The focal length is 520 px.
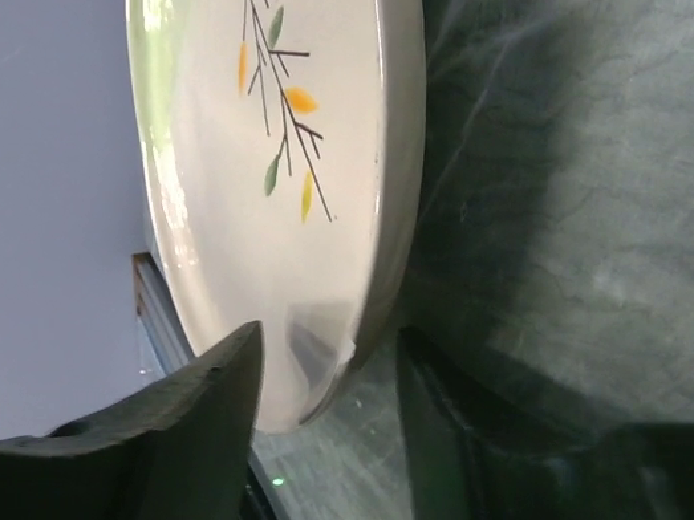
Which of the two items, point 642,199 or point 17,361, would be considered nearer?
point 642,199

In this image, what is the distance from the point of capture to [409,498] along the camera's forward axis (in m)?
0.17

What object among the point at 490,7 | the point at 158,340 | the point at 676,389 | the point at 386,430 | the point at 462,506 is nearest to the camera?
the point at 462,506

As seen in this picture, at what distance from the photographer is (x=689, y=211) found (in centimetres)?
8.3

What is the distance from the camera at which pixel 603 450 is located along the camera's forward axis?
34mm

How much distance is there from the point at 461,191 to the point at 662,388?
0.06m

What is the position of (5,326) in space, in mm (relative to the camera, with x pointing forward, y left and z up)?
(493, 327, -64)

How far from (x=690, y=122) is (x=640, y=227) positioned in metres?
0.02

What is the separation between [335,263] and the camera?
120mm

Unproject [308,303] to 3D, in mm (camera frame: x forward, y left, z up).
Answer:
(135, 10, -11)

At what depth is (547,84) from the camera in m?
0.10

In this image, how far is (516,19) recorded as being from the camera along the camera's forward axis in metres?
0.10

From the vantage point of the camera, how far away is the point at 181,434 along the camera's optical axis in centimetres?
7.8

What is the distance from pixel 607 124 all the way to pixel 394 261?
0.147ft

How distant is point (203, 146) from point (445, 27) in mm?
103

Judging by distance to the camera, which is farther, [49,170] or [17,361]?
[17,361]

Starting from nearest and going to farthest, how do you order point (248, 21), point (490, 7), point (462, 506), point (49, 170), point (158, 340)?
point (462, 506)
point (490, 7)
point (248, 21)
point (49, 170)
point (158, 340)

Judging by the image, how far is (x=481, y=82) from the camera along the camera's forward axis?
116 millimetres

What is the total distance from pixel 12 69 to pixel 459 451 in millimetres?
465

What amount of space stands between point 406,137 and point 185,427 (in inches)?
2.30

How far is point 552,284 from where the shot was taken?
0.11 meters

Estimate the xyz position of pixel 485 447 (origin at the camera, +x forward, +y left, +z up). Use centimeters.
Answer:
(6.4, -1.7, -2.3)

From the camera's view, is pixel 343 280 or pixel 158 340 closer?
pixel 343 280
